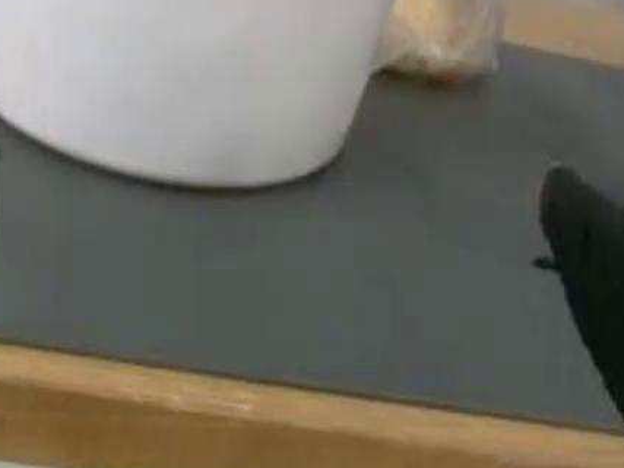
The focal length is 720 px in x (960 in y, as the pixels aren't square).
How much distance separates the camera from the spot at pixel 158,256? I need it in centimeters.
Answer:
About 24.8 centimetres
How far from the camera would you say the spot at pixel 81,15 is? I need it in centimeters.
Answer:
About 24.5 centimetres
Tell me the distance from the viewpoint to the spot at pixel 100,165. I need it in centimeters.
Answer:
About 27.5 centimetres
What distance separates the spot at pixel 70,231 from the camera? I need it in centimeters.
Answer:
About 24.3 centimetres
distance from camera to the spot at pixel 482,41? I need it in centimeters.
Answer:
About 46.9 centimetres
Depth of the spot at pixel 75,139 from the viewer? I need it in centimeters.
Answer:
About 26.9 centimetres
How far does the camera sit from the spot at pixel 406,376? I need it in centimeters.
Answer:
About 23.9 centimetres
